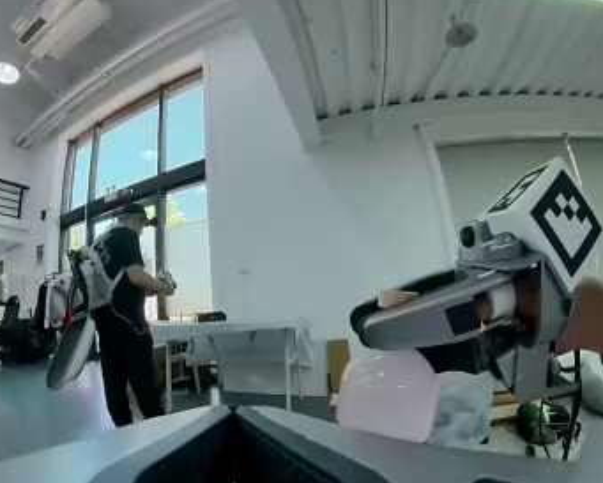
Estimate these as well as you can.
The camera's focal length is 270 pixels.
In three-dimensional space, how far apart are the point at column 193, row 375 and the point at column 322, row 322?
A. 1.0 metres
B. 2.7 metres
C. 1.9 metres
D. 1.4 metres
D
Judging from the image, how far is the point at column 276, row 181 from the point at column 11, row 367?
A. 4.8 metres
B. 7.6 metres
A
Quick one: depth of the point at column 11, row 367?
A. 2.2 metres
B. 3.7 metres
A
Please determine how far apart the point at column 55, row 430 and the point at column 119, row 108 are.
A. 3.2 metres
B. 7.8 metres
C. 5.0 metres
C
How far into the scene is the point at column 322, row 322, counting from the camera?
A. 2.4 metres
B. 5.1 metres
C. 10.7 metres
A
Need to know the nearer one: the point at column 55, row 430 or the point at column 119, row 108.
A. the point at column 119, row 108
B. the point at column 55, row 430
B
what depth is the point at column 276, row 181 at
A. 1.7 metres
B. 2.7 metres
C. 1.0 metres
B
